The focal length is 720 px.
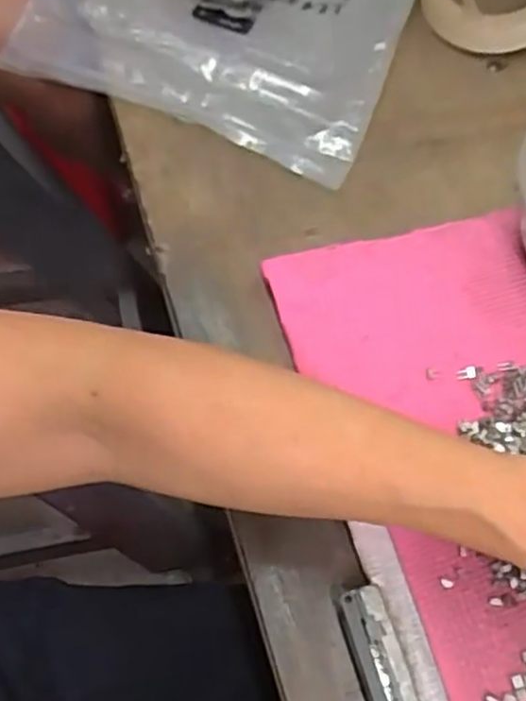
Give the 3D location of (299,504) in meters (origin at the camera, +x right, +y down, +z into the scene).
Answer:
(0.017, 0.071, 0.322)

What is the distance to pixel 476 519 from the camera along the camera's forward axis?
0.30 meters

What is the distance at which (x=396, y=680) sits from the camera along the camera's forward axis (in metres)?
0.32

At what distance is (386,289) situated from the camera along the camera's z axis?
43.9 centimetres

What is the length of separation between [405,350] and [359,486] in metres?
0.13

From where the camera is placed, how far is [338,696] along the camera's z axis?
33.9cm

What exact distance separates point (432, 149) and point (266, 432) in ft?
0.95

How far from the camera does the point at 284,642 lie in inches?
14.03

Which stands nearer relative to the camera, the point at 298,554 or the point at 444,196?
the point at 298,554

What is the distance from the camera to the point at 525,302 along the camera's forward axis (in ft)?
1.43

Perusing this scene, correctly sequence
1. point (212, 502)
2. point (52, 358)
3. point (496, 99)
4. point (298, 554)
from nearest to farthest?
point (52, 358), point (212, 502), point (298, 554), point (496, 99)

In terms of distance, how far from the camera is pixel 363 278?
443mm

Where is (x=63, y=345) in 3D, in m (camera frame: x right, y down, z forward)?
(-0.077, 0.001, 0.302)

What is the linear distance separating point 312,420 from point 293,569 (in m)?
0.11

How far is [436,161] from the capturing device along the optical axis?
50.1 centimetres

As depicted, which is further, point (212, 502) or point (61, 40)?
point (61, 40)

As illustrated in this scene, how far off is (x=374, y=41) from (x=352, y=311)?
202 mm

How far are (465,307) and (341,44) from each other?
210 millimetres

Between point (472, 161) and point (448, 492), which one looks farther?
point (472, 161)

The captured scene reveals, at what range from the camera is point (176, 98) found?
0.53 metres

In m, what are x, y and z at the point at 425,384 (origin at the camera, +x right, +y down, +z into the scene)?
(0.095, 0.020, 0.411)

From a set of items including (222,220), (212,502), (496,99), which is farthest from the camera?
(496,99)

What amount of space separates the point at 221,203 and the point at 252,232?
3.0 centimetres
